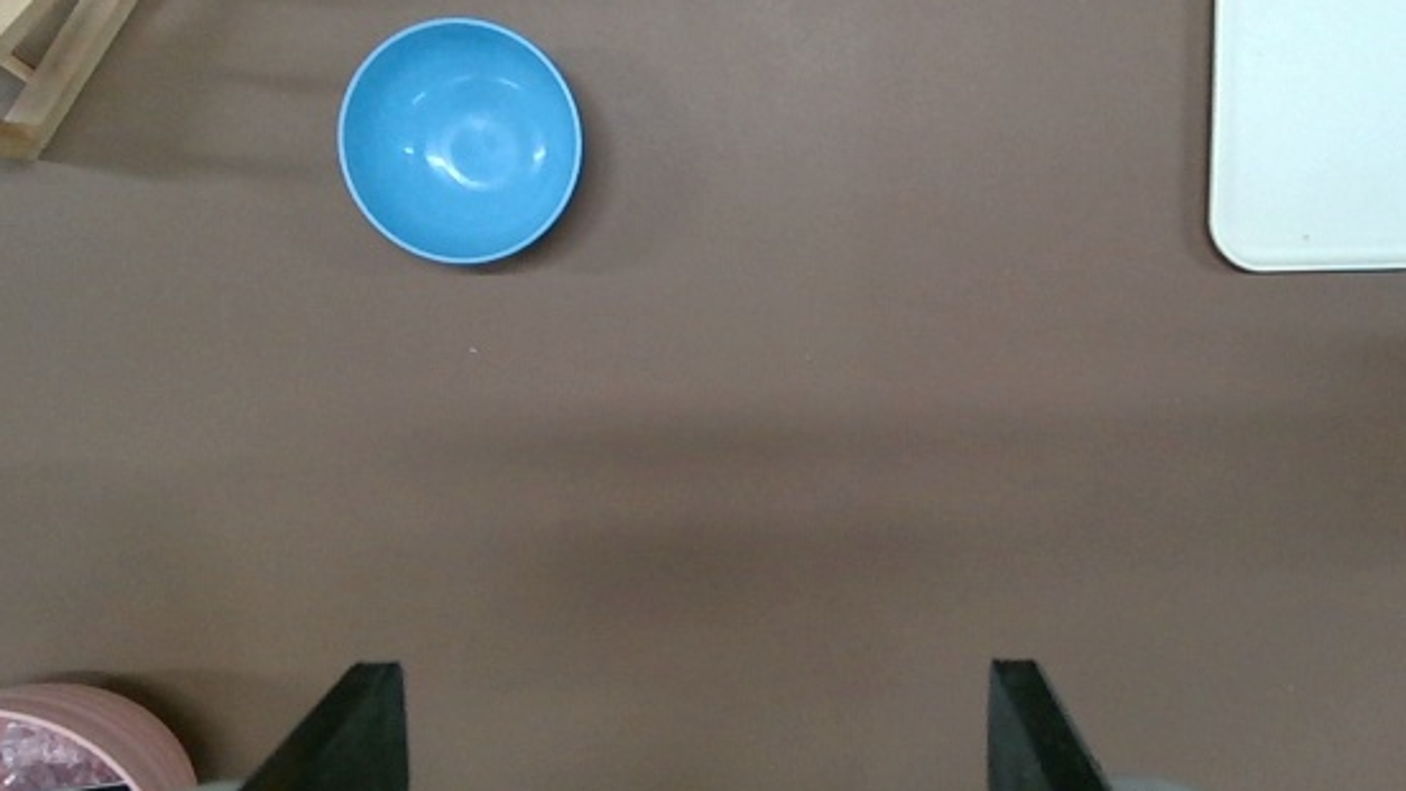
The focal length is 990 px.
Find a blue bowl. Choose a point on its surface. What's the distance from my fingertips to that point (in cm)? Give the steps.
Where the fingertips would meet: at (701, 681), depth: about 16.4 cm
Blue bowl: at (458, 136), depth: about 57.9 cm
Ahead = object depth - fingertip depth = 57.9 - 16.4 = 41.5 cm
Right of the fingertips: about -16.9 cm
Down from the fingertips: about -16.3 cm
Straight-line distance = sqrt(ahead^2 + right^2 + down^2) = sqrt(41.5^2 + (-16.9)^2 + (-16.3)^2) = 47.7 cm
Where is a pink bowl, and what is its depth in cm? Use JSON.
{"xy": [95, 718], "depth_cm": 56.7}
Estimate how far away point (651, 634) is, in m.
0.629
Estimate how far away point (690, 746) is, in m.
0.638
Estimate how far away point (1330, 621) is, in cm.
63.9
